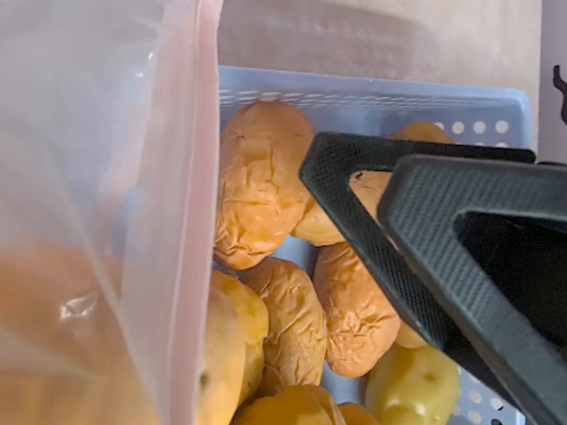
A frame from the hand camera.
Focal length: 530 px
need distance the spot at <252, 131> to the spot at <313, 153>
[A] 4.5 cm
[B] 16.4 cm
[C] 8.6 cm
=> [C]
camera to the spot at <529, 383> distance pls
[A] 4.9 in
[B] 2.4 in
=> [A]
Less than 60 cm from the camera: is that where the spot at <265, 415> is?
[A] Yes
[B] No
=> [A]
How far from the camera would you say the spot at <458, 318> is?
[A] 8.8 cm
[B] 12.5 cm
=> [B]
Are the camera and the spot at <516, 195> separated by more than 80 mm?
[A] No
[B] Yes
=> [B]
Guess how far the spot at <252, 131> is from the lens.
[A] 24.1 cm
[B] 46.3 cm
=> [A]
